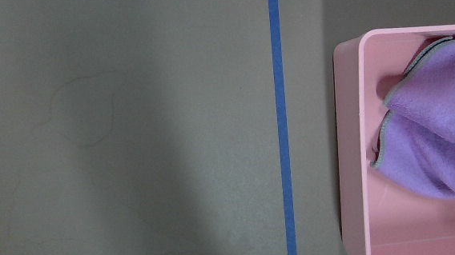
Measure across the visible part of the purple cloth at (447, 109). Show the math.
Physical span ~ 16.4 cm
Endpoints: (439, 198), (454, 39)
Span in the image = sqrt((454 - 439)**2 + (198 - 39)**2) = 160 px
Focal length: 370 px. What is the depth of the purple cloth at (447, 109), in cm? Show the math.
Distance from the camera = focal length * physical span / span in the image = 370 * 16.4 / 160 = 37.9 cm
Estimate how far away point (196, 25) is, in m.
0.37
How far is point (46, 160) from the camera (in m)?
0.37
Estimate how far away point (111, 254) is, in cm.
38.2
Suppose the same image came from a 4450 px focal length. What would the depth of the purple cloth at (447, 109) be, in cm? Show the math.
Distance from the camera = focal length * physical span / span in the image = 4450 * 16.4 / 160 = 456.1 cm
